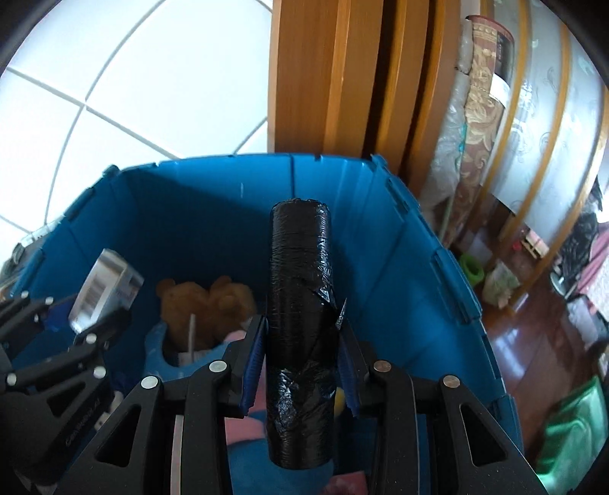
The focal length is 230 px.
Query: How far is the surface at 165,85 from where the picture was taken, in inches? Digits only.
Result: 12.9
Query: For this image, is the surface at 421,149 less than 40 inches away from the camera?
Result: Yes.
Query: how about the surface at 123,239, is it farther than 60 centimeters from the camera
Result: No.
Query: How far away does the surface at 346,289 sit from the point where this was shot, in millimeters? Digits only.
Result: 337
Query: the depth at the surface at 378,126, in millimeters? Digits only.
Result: 478
